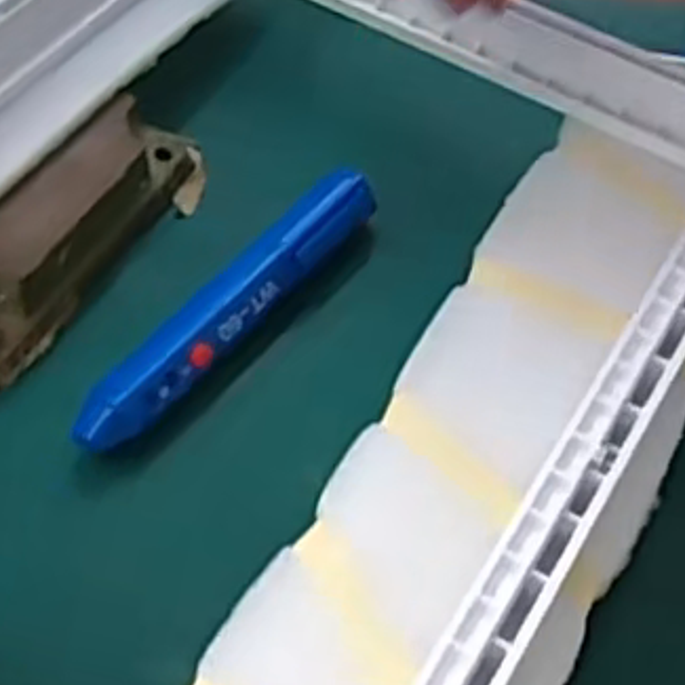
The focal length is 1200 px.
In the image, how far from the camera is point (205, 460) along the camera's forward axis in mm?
415

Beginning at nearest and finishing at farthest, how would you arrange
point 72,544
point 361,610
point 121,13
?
point 361,610 < point 72,544 < point 121,13

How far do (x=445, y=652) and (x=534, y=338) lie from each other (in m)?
0.11

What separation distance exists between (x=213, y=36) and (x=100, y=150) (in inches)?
3.48

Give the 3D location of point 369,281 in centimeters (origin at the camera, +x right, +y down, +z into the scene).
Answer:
(1.0, -2.4, 46.0)

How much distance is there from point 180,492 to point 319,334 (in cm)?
8.1

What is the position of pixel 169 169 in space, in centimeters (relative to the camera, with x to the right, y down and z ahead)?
(-6.8, -6.7, 46.3)

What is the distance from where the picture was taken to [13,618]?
368 millimetres

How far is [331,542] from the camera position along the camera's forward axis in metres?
0.35

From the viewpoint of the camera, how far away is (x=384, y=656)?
0.34 meters

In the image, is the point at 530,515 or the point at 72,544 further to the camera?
the point at 72,544

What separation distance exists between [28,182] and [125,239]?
0.04 m

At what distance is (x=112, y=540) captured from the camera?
0.39 meters

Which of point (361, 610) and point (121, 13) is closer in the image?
point (361, 610)

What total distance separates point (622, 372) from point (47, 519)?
0.19 metres

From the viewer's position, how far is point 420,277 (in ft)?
1.54

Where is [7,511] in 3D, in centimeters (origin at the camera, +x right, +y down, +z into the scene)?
(-10.8, 5.4, 39.2)

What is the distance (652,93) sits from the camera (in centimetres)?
43.4

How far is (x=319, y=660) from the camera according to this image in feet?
1.10

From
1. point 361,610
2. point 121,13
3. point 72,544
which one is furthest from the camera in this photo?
point 121,13

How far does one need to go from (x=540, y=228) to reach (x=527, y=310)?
38 mm

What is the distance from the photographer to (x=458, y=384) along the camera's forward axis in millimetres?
386
